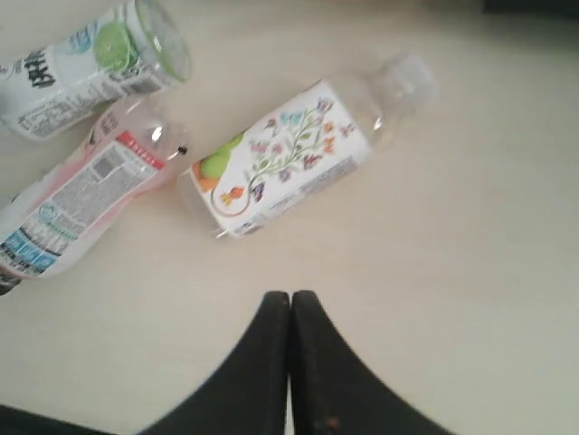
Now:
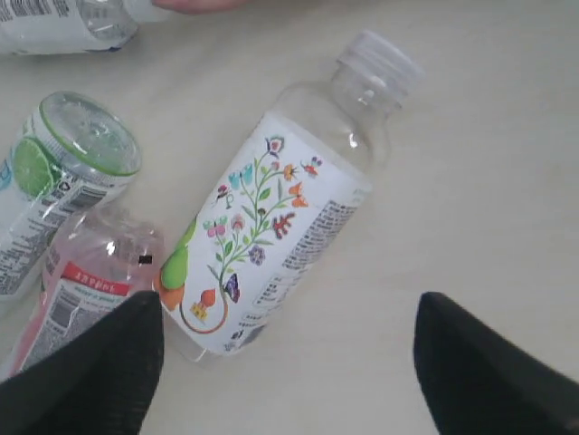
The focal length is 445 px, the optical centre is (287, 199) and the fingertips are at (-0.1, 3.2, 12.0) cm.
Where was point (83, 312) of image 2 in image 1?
[122, 171]
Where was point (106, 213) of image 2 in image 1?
[154, 103]
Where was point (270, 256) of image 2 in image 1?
[293, 179]
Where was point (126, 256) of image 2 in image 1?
[168, 142]
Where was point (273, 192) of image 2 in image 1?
[312, 137]
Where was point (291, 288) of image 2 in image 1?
[292, 208]
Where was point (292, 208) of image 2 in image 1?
[322, 152]
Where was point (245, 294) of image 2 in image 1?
[266, 199]
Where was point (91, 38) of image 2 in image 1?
out of view
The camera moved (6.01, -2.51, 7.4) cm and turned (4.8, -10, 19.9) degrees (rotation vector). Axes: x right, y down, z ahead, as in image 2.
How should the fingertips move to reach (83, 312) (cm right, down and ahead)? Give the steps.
Match in image 1: (122, 171)
Lens distortion: small
Corrected for the turn = (122, 171) rotated by (-4.8, 10, -19.9) degrees = (211, 250)
Disparity in x = 211 - 83 = 128 px
Pixels from centre = 211 - 287 = -76 px
Depth = (focal length × move right - pixels from centre × move ahead) / disparity = (445 × 6.01 - (-76) × 7.4) / 128 = (2674.45 - (-562.4)) / 128 = 3236.85 / 128 = 25.3 cm
Right of the camera ≈ -11.4 cm
Down from the camera ≈ 6.3 cm
Offset = (right, down, depth) - fingertips = (-11.4, 6.3, 25.3) - (-0.1, 3.2, 12.0) = (-11.3, 3.1, 13.3) cm
Is that point where the fingertips would close? no
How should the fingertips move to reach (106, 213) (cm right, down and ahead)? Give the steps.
Match in image 1: (154, 103)
Lens distortion: small
Corrected for the turn = (154, 103) rotated by (-4.8, 10, -19.9) degrees = (218, 179)
Disparity in x = 218 - 106 = 112 px
Pixels from centre = 218 - 287 = -69 px
Depth = (focal length × move right - pixels from centre × move ahead) / disparity = (445 × 6.01 - (-69) × 7.4) / 112 = (2674.45 - (-510.6)) / 112 = 3185.05 / 112 = 28.4 cm
Right of the camera = (x - centre x) × depth / focal length = (106 - 287) × 28.4 / 445 = -11.6 cm
Down from the camera = (y - centre y) × depth / focal length = (213 - 199) × 28.4 / 445 = 0.9 cm
Offset = (right, down, depth) - fingertips = (-11.6, 0.9, 28.4) - (-0.1, 3.2, 12.0) = (-11.5, -2.3, 16.4) cm
Is that point where the fingertips would close? no
